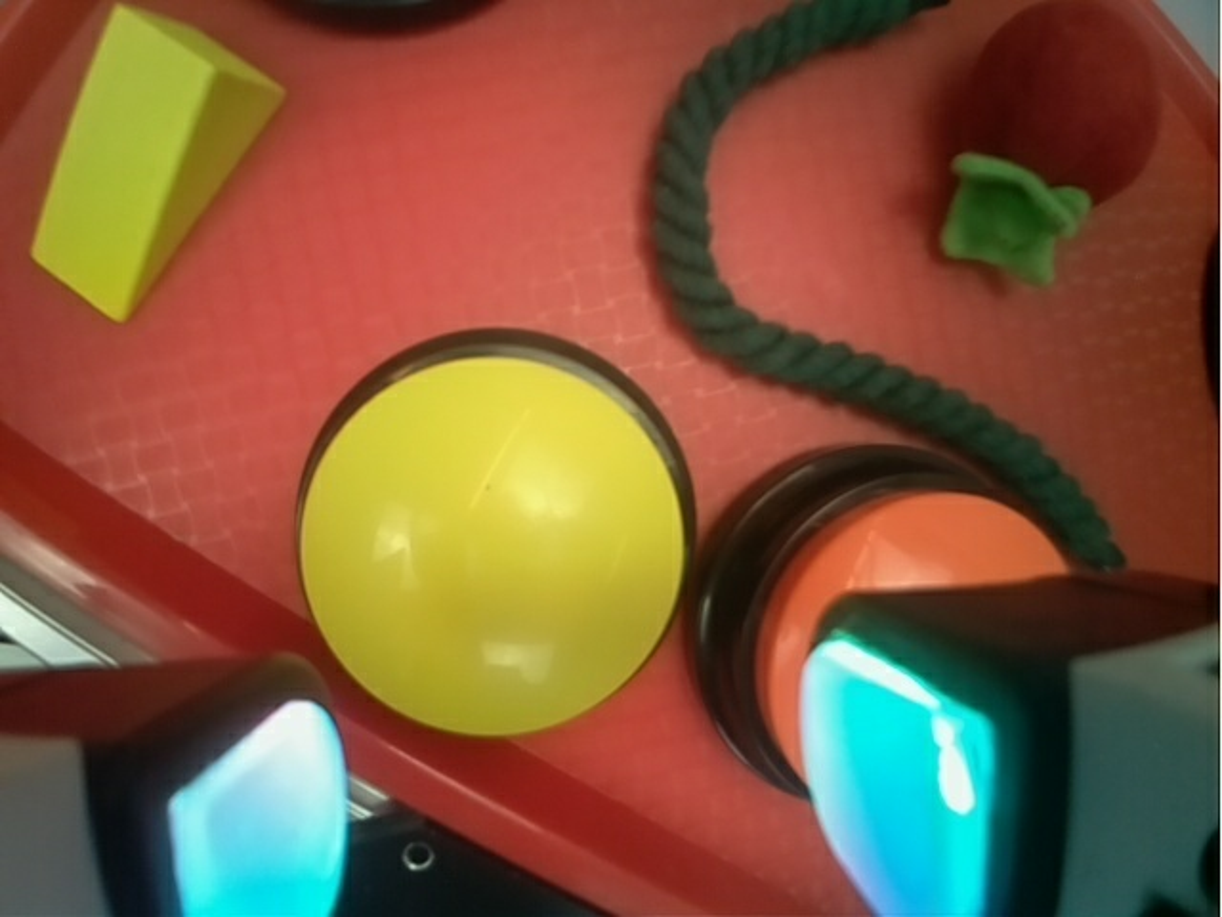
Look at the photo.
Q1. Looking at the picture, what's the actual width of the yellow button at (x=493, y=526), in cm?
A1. ~7.0 cm

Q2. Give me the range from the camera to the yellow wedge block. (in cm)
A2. ~11.6 cm

